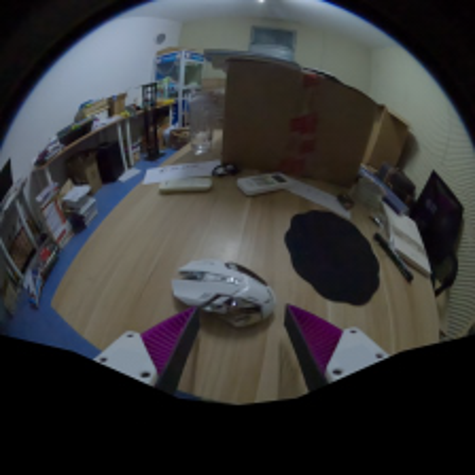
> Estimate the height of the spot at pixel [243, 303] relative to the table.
about 1.3 inches
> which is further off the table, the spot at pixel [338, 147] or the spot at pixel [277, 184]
the spot at pixel [338, 147]
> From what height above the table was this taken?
about 8.7 inches
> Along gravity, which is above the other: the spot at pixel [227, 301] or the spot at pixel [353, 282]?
the spot at pixel [227, 301]
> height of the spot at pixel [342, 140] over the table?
about 5.7 inches
